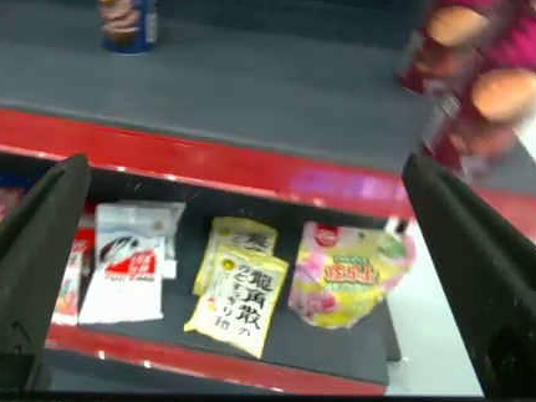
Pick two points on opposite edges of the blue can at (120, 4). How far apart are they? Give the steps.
Real size ≈ 6.5 cm
Edges: (100, 5), (156, 4)
Size in the image = sqrt((156 - 100)^2 + (5 - 4)^2) = 56 px
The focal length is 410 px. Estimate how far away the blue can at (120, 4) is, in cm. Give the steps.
Depth = focal length * real size / size in the image = 410 * 6.5 / 56 = 47.6 cm
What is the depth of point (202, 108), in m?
0.421
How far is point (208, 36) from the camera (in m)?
0.579
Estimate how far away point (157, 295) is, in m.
0.711
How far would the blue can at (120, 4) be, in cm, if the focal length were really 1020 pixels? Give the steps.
Depth = focal length * real size / size in the image = 1020 * 6.5 / 56 = 118.4 cm
